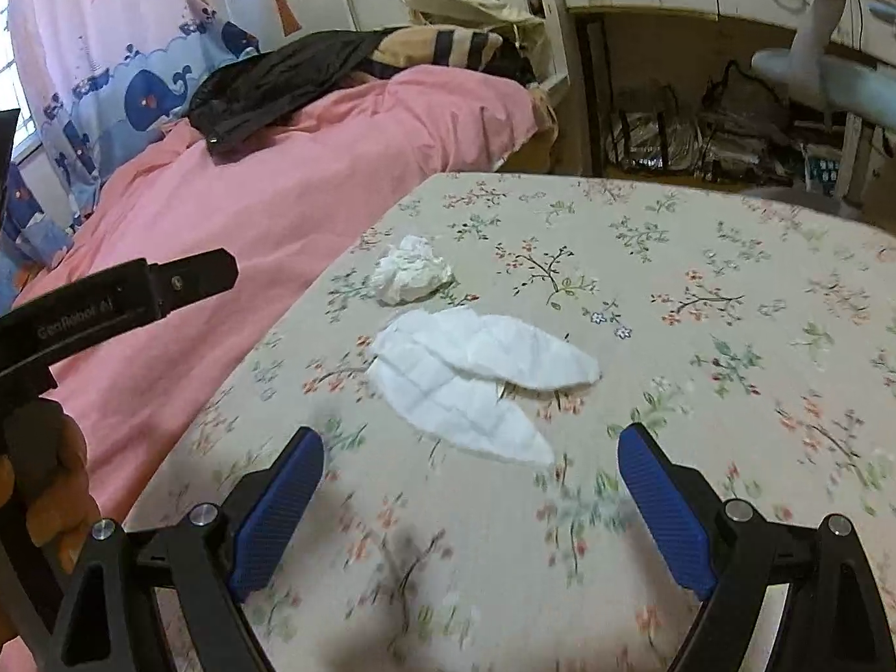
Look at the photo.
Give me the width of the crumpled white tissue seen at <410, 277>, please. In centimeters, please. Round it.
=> That'd be about 5 cm.
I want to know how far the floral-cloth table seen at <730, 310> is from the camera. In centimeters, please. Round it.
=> Somewhere near 20 cm.
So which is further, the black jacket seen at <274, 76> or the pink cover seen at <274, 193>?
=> Looks like the black jacket.
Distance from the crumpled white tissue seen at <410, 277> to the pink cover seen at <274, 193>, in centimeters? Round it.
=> About 20 cm, straight-line.
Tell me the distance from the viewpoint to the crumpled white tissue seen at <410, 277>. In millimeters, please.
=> Maybe 255 mm.
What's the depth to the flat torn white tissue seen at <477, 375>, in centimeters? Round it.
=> Around 20 cm.
